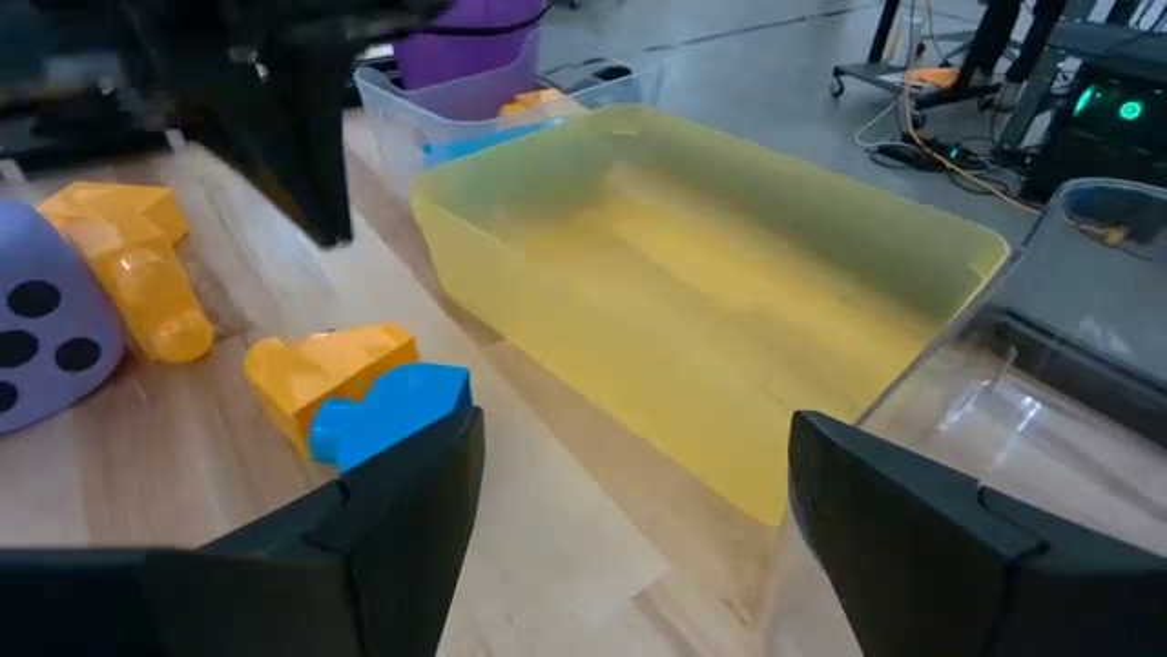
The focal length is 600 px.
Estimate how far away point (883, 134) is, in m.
2.74
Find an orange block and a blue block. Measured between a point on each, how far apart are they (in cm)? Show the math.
Orange block: at (325, 367), depth ≈ 25.5 cm
Blue block: at (420, 393), depth ≈ 24.7 cm
Offset in the image plane ≈ 4.5 cm
Depth offset = 25.5 - 24.7 = 0.8 cm
Straight-line distance = sqrt(offset in the image plane^2 + depth offset^2) = sqrt(4.5^2 + 0.8^2) = 4.6 cm
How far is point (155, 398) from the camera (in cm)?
28.1
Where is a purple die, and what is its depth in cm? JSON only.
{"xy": [62, 344], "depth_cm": 26.0}
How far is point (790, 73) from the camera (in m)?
3.36
